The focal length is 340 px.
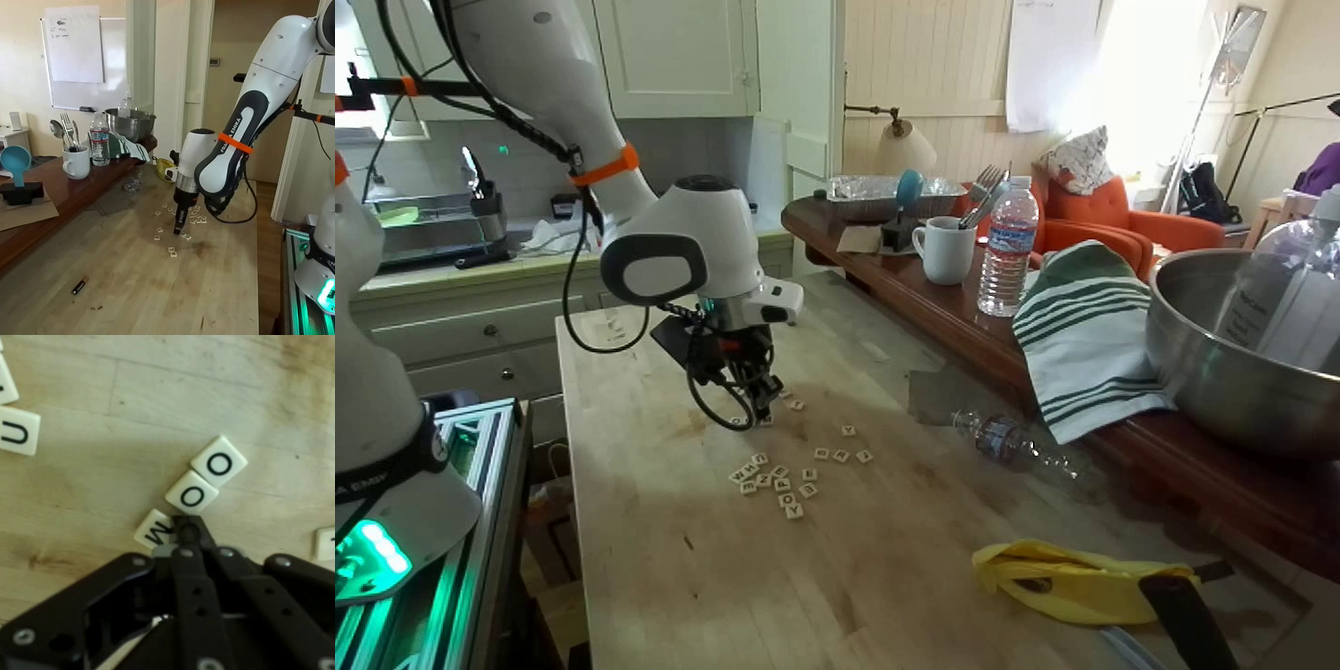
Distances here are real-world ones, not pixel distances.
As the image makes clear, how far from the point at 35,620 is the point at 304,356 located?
0.455ft

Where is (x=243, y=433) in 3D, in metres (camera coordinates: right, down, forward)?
(0.033, -0.030, 0.157)

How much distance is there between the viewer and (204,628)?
0.082m

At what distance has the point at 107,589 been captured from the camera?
0.336 ft

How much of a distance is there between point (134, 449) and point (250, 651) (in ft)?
0.321

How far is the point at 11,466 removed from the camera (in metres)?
0.152

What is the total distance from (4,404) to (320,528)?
6.46 inches

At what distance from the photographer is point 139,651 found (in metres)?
0.083

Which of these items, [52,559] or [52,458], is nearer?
[52,458]

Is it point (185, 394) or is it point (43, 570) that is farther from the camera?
point (43, 570)

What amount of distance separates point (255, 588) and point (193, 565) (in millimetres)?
24

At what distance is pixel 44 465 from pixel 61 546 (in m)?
0.047

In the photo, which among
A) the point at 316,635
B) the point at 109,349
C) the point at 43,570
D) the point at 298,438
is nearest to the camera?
the point at 316,635

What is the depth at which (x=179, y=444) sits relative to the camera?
0.156 m

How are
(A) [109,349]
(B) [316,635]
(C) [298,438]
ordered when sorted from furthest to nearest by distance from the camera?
1. (C) [298,438]
2. (A) [109,349]
3. (B) [316,635]

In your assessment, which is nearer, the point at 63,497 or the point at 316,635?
the point at 316,635

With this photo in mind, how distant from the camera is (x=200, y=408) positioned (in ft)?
0.491

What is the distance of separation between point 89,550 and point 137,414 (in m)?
0.078

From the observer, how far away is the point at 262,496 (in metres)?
0.174

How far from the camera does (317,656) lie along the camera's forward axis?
0.076m

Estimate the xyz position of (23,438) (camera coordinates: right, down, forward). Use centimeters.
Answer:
(-6.3, -2.8, 14.2)

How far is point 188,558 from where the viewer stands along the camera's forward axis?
125 millimetres

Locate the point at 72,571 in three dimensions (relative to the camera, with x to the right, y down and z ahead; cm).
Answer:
(-5.3, 3.9, 18.5)
